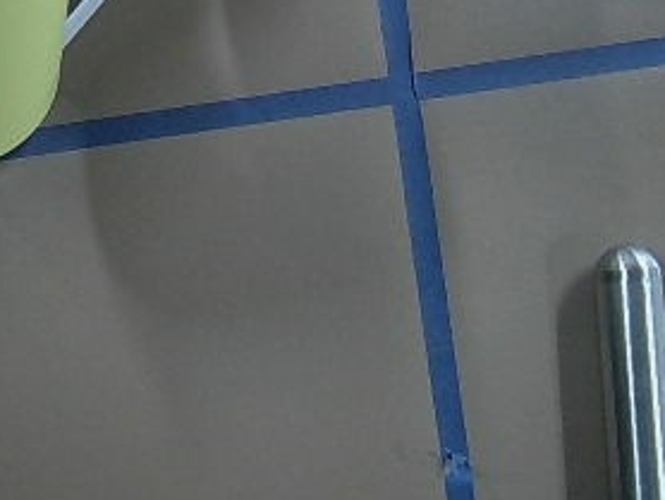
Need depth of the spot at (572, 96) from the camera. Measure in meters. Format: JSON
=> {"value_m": 0.394}
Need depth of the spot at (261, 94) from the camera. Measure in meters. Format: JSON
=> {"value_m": 0.391}
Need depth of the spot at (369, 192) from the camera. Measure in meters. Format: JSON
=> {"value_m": 0.392}
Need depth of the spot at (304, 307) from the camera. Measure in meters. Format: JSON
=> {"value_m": 0.391}
